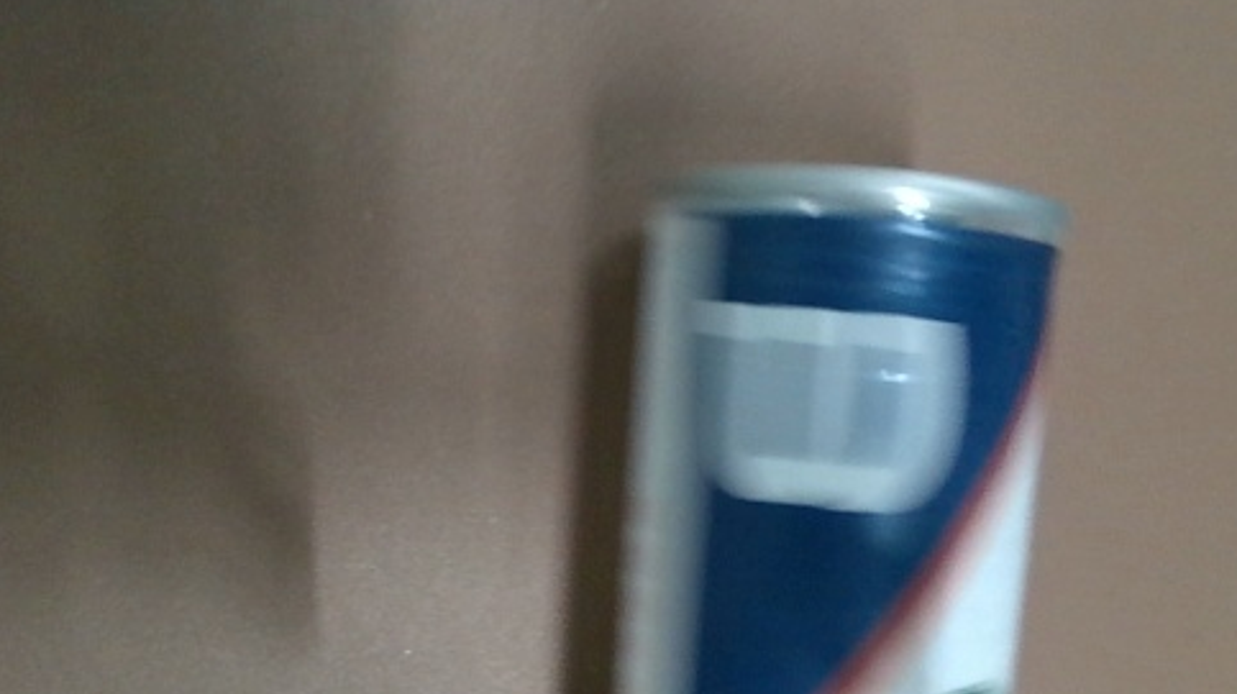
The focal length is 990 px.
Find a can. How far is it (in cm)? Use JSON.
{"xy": [846, 321], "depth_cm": 16.3}
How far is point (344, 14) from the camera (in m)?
0.185
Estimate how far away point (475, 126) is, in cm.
19.5
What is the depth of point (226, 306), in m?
0.183
